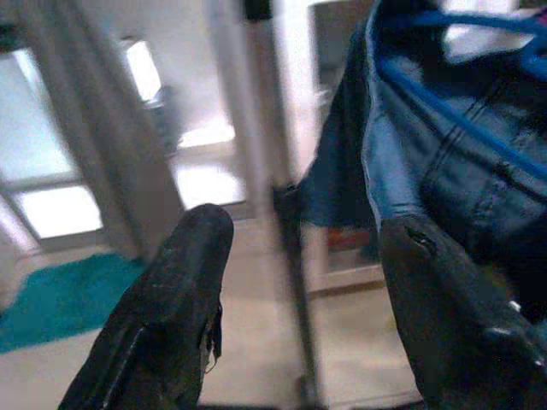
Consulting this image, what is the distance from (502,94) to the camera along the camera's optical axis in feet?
0.738

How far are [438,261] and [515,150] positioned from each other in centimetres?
20.2

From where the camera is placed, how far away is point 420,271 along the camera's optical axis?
0.076m

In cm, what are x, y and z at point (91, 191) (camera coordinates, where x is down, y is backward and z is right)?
(-3.9, -101.9, -54.6)

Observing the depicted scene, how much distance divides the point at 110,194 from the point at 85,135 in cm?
18.9

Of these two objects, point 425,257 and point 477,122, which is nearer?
point 425,257

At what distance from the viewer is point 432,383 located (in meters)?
0.072

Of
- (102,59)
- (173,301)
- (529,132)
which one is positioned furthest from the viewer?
(102,59)

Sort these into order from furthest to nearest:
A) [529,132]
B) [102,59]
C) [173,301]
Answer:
[102,59] → [529,132] → [173,301]

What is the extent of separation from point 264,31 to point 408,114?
12.0 cm

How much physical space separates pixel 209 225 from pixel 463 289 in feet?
0.185

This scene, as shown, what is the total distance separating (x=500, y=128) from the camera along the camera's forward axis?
22.6 cm

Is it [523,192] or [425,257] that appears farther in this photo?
[523,192]

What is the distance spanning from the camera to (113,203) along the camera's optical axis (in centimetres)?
104.8

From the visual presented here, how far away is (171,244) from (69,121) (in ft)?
3.287

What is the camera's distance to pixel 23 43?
32.99 inches

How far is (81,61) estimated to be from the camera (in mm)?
839

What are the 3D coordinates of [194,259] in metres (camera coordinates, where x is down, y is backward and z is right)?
(0.011, -0.070, -0.016)

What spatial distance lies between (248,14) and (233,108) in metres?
0.848

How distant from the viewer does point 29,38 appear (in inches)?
32.39

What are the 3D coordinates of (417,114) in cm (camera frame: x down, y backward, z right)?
(-6.4, -24.4, 10.2)

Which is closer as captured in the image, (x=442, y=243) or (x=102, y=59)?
(x=442, y=243)

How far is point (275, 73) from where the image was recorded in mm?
258
